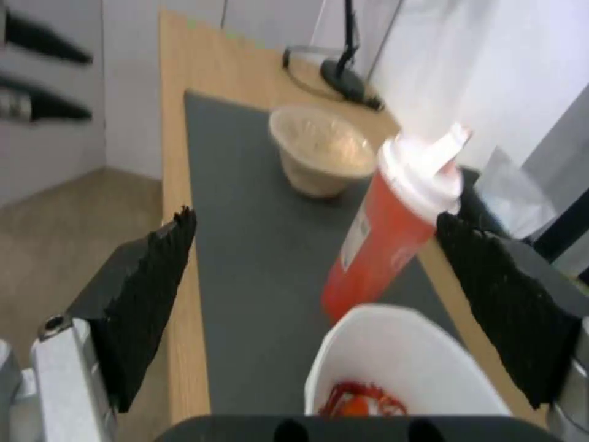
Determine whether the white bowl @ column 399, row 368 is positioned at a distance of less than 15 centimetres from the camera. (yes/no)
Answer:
no
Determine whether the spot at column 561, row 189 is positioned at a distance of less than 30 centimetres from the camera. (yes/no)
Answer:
no
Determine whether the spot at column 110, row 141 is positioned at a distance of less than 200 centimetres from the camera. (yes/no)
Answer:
yes
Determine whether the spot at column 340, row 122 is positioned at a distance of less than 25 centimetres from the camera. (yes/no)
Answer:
no
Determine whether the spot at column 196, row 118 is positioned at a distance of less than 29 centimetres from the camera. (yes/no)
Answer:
no
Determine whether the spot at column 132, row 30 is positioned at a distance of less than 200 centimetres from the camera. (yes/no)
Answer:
yes
